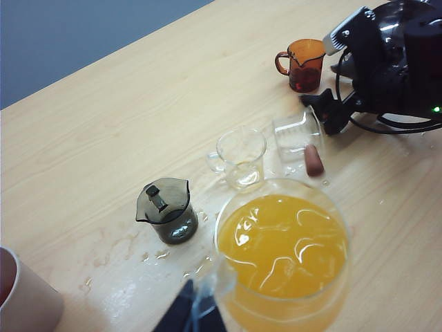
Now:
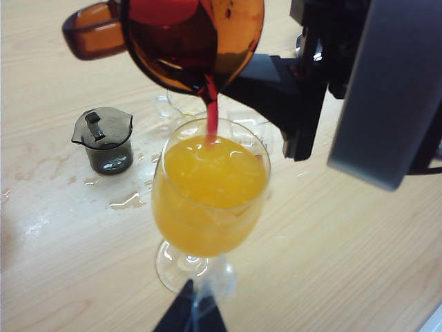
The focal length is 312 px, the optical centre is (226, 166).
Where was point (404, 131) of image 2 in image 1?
moved
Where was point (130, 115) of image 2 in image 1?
[185, 181]
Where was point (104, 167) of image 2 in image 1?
[173, 235]
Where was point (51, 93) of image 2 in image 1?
[114, 174]
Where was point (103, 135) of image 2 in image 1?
[166, 205]
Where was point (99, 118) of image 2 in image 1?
[158, 190]
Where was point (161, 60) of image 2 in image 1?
moved
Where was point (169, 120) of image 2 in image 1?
[225, 173]
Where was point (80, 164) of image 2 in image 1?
[150, 238]
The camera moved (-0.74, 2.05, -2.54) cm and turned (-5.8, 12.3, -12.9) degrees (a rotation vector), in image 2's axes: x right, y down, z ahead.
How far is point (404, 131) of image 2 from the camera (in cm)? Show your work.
Same point in image 1: it moved, so can't triangulate
Estimated depth ≈ 8.5 cm
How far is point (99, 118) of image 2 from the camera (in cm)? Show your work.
Same point in image 1: (158, 190)
Lens distortion: small
Without the rotation = (158, 190) rotated by (5.8, -12.3, 12.9) degrees = (83, 134)
Disparity in x = 83 − 99 = -16 px
Pixels from centre = 83 − 226 = -143 px
Depth = (focal length × move right − pixels from centre × move ahead) / disparity = (312 × (-0.74) − (-143) × (-2.54)) / (-16) = (-230.88 − 363.22) / (-16) = -594.1 / (-16) = 37.1 cm
